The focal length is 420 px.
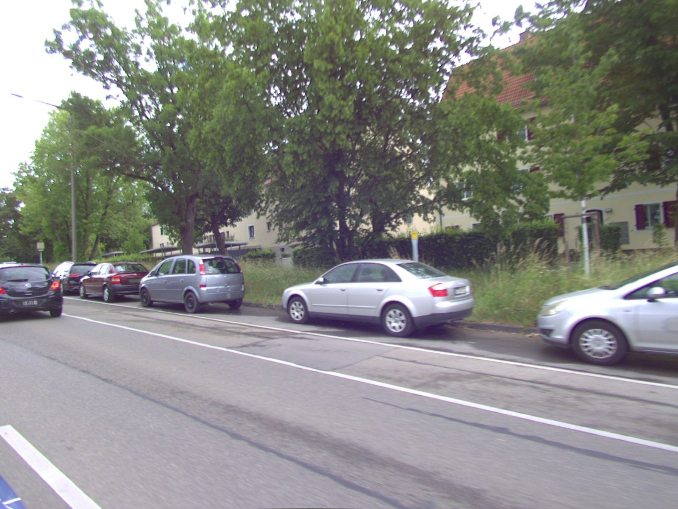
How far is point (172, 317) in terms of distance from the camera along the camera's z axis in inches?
426

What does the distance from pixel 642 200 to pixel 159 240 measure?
72212mm

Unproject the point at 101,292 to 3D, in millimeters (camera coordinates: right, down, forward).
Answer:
(-8604, 1341, 14829)

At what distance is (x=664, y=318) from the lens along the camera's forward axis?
5472 mm

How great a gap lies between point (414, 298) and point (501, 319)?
2302mm

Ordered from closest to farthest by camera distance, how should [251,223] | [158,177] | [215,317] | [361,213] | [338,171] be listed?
[215,317]
[338,171]
[361,213]
[158,177]
[251,223]

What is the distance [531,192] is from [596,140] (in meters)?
3.50

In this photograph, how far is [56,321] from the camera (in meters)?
10.0

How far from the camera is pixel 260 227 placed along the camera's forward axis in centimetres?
4448

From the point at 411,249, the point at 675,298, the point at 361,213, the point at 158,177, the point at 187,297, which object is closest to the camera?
the point at 675,298

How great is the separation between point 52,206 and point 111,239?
42.9 m

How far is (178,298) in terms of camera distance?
1170 cm

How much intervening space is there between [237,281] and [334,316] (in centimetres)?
427

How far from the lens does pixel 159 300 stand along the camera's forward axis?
41.2 ft

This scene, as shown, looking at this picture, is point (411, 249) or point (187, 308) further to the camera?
point (411, 249)

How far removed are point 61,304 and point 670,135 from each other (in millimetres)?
18513

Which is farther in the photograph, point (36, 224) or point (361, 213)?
point (36, 224)

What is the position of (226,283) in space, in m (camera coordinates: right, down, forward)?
(-3.16, 0.79, 11.71)

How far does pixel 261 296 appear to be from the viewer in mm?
13734

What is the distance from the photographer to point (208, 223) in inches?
1395

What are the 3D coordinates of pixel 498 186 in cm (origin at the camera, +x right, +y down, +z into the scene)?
(506, -211, 1383)

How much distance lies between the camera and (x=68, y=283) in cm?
1021

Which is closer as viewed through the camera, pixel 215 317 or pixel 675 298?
pixel 675 298
